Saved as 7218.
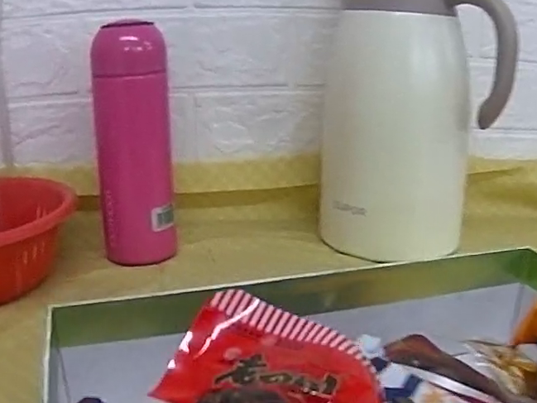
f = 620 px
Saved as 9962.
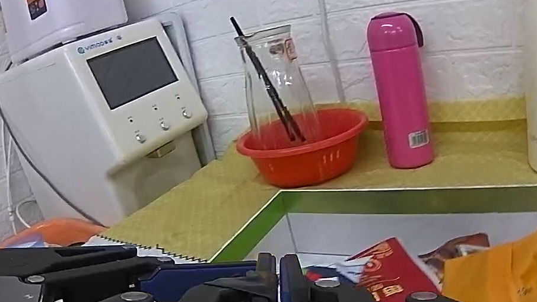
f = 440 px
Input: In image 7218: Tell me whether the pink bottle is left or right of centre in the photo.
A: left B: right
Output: A
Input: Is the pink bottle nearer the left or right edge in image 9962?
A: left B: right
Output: B
